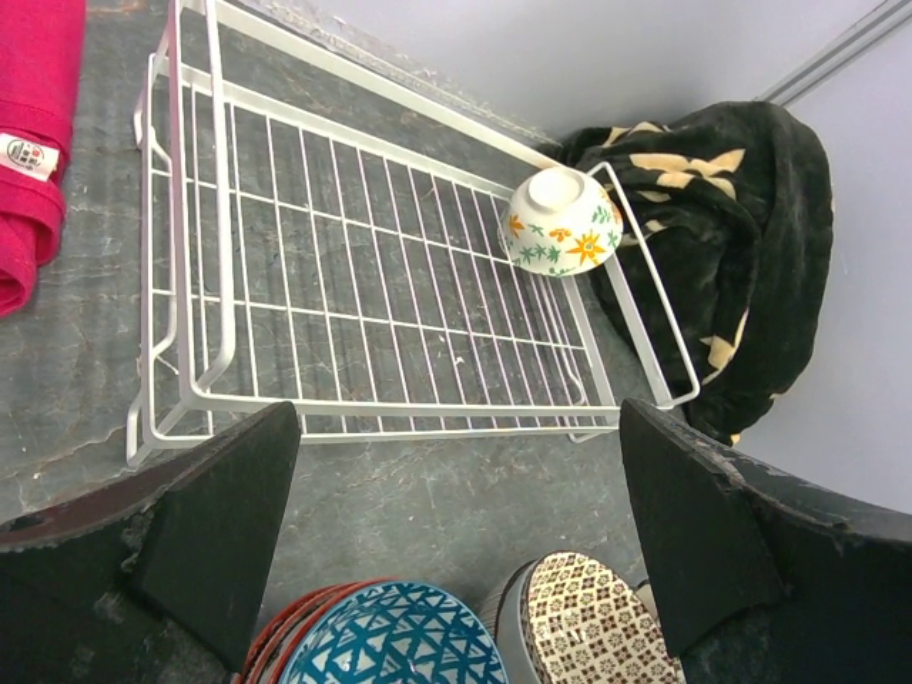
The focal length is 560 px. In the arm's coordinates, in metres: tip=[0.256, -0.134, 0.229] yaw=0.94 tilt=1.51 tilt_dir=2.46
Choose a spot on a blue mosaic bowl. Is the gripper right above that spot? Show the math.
Blue mosaic bowl: at (392, 634)
Going straight down, the gripper lands at: (193, 569)
Error right in the image ≈ 0.083 m
Error up in the image ≈ -0.032 m
Image right, in the arm's axes = (cos(yaw), sin(yaw)) = (cos(0.94), sin(0.94)) = (0.590, 0.808)
Image up, in the arm's axes = (-sin(yaw), cos(yaw)) = (-0.808, 0.590)
Move = error right × image right + error up × image up = 0.083 × (0.590, 0.808) + (-0.032) × (-0.808, 0.590) = (0.075, 0.048) m
Target = tip + move = (0.256, -0.134) + (0.075, 0.048) = (0.331, -0.086) m
Distance to move = √(0.075² + 0.048²) = 0.089 m
Lined up (within 0.02 m)? 0.089 ≥ 0.02, so no
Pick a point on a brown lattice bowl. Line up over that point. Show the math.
Brown lattice bowl: at (599, 627)
Going straight down, the gripper lands at: (193, 569)
Error right in the image ≈ 0.216 m
Error up in the image ≈ -0.022 m
Image right, in the arm's axes = (cos(yaw), sin(yaw)) = (cos(0.94), sin(0.94)) = (0.590, 0.808)
Image up, in the arm's axes = (-sin(yaw), cos(yaw)) = (-0.808, 0.590)
Move = error right × image right + error up × image up = 0.216 × (0.590, 0.808) + (-0.022) × (-0.808, 0.590) = (0.145, 0.162) m
Target = tip + move = (0.256, -0.134) + (0.145, 0.162) = (0.401, 0.028) m
Distance to move = √(0.145² + 0.162²) = 0.217 m
Lined up before moving (within 0.02 m)? 0.217 ≥ 0.02, so no
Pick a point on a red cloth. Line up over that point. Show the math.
Red cloth: at (36, 136)
Going straight down, the gripper lands at: (193, 569)
Error right in the image ≈ -0.151 m
Error up in the image ≈ 0.210 m
Image right, in the arm's axes = (cos(yaw), sin(yaw)) = (cos(0.94), sin(0.94)) = (0.590, 0.808)
Image up, in the arm's axes = (-sin(yaw), cos(yaw)) = (-0.808, 0.590)
Move = error right × image right + error up × image up = -0.151 × (0.590, 0.808) + 0.210 × (-0.808, 0.590) = (-0.259, 0.002) m
Target = tip + move = (0.256, -0.134) + (-0.259, 0.002) = (-0.003, -0.132) m
Distance to move = √((-0.259)² + 0.002²) = 0.259 m
Lined up before moving (within 0.02 m)? 0.259 ≥ 0.02, so no
